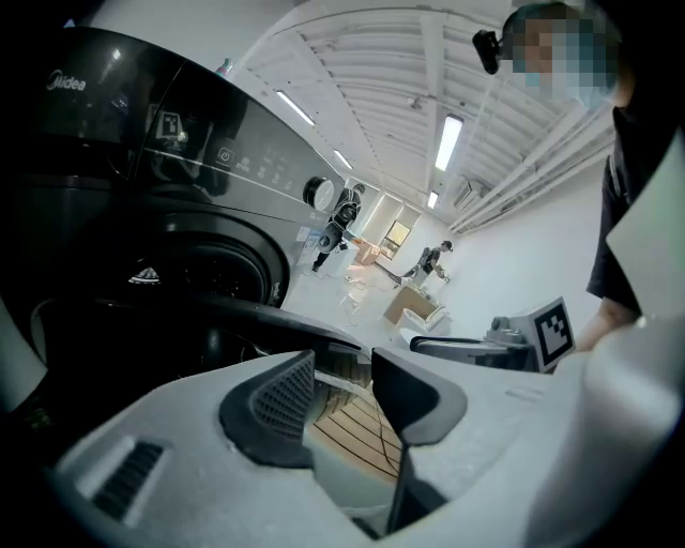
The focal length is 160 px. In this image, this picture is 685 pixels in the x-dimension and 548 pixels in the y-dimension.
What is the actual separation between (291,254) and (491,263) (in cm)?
301.8

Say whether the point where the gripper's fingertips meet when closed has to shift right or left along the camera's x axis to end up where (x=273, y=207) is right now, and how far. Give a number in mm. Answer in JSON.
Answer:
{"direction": "left", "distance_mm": 120}

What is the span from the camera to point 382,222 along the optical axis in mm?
5673

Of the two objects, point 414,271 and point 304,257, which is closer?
point 304,257

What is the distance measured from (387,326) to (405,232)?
3.991m

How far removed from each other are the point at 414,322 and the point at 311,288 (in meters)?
1.483

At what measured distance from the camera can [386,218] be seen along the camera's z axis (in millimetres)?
5613

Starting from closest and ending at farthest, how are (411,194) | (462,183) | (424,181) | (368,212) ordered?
(462,183), (424,181), (411,194), (368,212)

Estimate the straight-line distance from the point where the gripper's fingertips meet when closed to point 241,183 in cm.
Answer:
22.5

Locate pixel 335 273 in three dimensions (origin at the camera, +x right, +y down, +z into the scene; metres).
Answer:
(-0.140, 0.052, 3.001)

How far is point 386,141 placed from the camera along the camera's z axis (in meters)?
2.916

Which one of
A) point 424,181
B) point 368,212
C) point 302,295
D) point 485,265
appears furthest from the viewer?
point 368,212

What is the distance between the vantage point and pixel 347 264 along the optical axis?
10.940 feet

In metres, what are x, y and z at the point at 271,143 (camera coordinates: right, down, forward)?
(-0.094, -0.167, 0.170)

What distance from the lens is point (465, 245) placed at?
3713mm

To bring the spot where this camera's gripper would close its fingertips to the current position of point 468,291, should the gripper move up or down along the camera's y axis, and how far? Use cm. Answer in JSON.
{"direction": "down", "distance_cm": 30.1}

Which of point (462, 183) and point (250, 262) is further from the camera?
point (462, 183)

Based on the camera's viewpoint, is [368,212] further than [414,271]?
Yes

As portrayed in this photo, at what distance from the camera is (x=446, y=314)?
1835mm

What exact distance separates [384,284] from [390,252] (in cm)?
164.6

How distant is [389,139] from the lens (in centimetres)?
280.8

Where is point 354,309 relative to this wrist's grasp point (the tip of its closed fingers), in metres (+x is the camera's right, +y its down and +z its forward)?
(0.167, 0.531, 2.248)

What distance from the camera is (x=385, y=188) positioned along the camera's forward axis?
18.363 ft

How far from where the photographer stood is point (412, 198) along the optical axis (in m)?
5.270

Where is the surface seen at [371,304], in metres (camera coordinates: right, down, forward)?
(0.521, 0.611, 2.850)

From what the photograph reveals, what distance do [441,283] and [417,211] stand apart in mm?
2845

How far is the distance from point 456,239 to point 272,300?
19.585 feet
